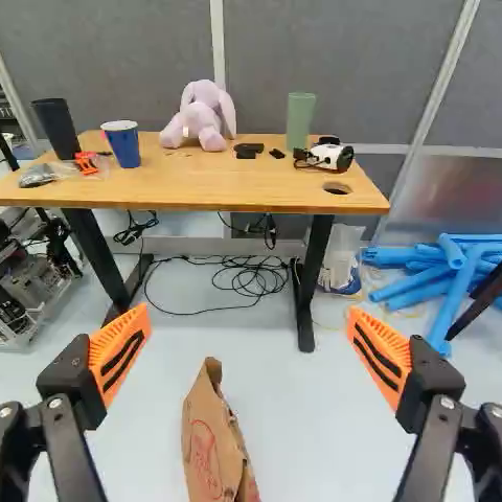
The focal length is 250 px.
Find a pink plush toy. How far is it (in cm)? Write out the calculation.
Location: (198, 119)
Opposite edges: (197, 137), (202, 80)
Apparent size = √((202 − 197)² + (137 − 80)²) = 57 px
Physical size ≈ 21.5 cm
Depth = focal length × physical size ÷ apparent size = 250 × 21.5 ÷ 57 = 94.3 cm
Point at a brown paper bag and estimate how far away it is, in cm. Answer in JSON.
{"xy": [215, 462], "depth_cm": 61.4}
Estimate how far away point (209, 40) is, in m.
0.884
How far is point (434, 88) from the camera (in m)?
0.966
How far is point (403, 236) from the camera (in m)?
1.429
